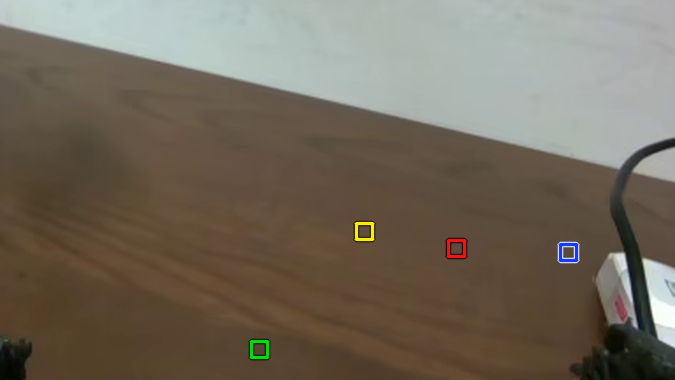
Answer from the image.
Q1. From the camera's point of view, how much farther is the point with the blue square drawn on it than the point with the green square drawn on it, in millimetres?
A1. 130

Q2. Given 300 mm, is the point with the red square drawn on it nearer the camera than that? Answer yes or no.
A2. No

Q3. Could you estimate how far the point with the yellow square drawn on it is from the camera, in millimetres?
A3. 438

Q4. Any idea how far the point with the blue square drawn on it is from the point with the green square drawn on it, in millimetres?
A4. 261

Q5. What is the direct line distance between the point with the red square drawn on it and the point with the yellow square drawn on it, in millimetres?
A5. 69

